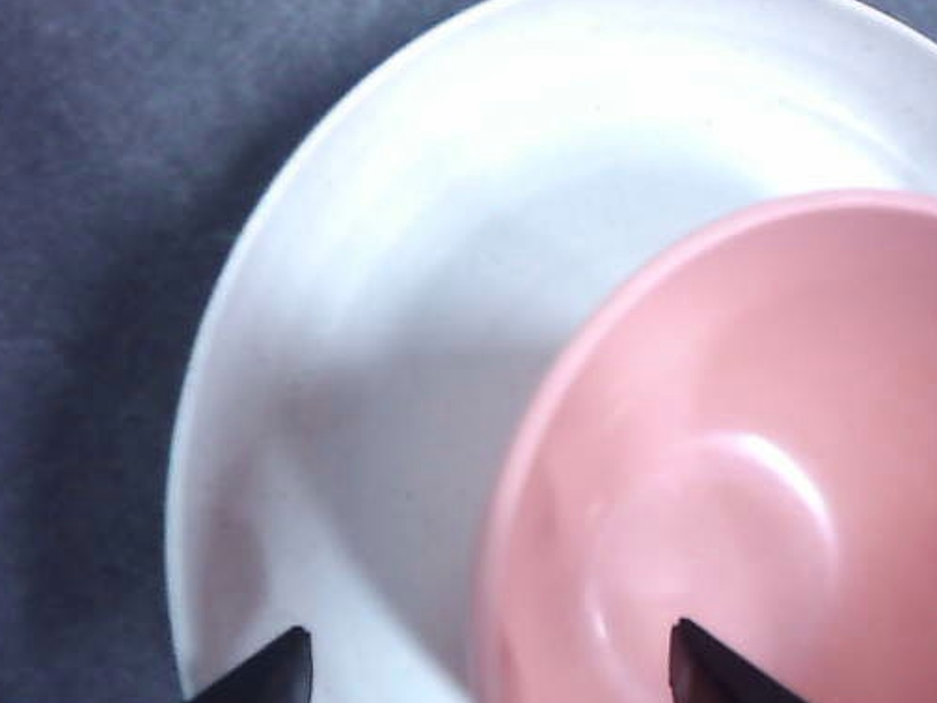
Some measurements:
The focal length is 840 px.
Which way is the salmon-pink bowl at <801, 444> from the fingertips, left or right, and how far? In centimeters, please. 5.9 centimeters to the right, more or less.
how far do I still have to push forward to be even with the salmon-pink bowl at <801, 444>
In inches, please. About 2.0 inches.
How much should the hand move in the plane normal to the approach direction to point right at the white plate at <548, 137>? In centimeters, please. Shift 0.9 centimeters to the right and 6.9 centimeters up.
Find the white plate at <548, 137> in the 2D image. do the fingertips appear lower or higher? The fingertips are lower in the 2D image.
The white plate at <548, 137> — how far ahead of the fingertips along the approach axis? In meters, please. That'd be 0.067 meters.
